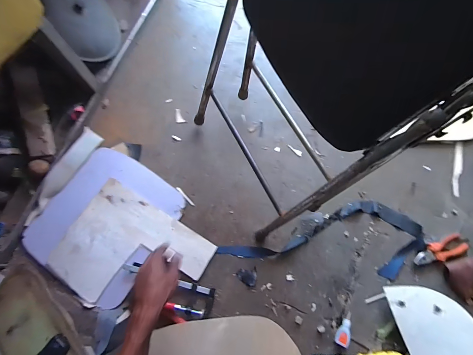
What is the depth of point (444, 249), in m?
0.692
